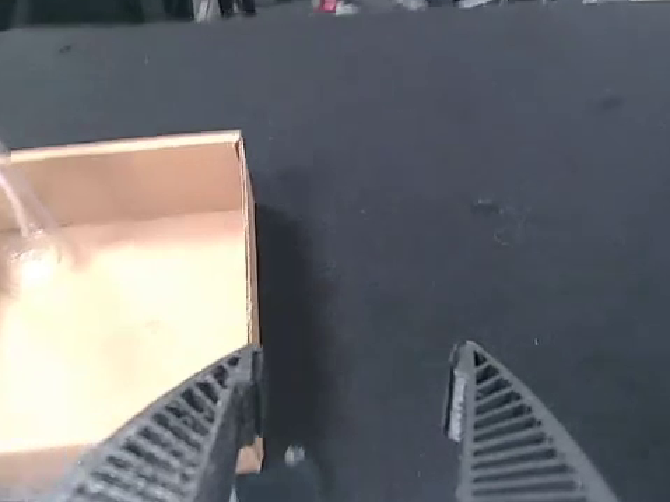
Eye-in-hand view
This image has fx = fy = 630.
### Looking at this photo, what's the depth of pixel (452, 188)? A rough figure will do. Say it as you would aloud.
thirty-two centimetres

### Next: depth of pixel (210, 104) minus depth of the box at (77, 329). A rough figure will do. Say it as you would aloud.
seven centimetres

### Estimate how far from the lens pixel (446, 160) is. A rough figure will do. Say it as you would aloud.
thirty-three centimetres

### What's the camera's distance to pixel (297, 344)? A rough figure will do. Say it as you would aloud.
twenty-eight centimetres

### What's the distance to pixel (182, 354) from the camera position? A rough figure will do. Say it as you would aloud.
twenty-eight centimetres

